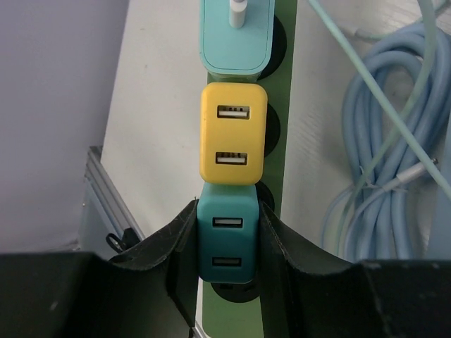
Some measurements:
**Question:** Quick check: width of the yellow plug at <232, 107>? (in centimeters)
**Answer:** 2.4 cm

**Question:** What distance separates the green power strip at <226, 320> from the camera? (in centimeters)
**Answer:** 17.5 cm

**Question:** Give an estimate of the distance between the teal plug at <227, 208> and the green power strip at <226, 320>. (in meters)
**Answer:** 0.100 m

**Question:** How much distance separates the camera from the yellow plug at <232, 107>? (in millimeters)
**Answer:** 104 mm

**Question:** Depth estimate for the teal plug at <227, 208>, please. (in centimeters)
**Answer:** 11.4 cm

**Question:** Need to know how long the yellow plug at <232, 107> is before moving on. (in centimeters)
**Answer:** 3.9 cm

